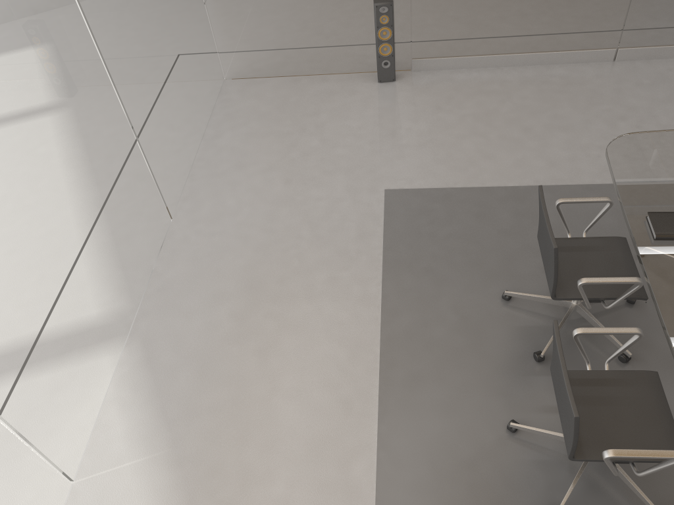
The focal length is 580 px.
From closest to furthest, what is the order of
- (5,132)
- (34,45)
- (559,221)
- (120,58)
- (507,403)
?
1. (5,132)
2. (34,45)
3. (507,403)
4. (120,58)
5. (559,221)

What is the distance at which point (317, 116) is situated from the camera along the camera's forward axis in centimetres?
486

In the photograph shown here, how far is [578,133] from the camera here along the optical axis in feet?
14.4

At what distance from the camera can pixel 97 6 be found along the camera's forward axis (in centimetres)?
320

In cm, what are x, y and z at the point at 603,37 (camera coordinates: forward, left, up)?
(483, -220, 178)

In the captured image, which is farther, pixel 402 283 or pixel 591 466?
pixel 402 283

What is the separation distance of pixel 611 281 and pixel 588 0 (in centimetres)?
300

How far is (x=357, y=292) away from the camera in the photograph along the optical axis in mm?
3563

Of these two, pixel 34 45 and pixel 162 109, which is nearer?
pixel 34 45

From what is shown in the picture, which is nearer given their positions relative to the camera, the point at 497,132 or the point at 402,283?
the point at 402,283

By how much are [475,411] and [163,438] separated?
161cm

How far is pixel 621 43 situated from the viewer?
4.86 metres

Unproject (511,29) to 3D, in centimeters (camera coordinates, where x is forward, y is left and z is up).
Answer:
(484, -144, 185)

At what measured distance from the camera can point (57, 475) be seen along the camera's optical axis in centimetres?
279

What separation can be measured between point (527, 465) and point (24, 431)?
7.50 ft

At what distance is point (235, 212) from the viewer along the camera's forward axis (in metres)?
4.16

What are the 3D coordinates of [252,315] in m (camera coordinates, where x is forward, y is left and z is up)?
(3.53, 0.51, -0.38)

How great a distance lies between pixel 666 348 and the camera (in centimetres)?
309

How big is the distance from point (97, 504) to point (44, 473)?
0.31 meters

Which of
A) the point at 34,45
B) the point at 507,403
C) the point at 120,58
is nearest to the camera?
the point at 34,45

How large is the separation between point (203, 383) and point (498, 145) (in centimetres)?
273

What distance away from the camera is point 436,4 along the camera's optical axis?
4733 millimetres

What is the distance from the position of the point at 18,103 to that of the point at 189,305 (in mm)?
1536
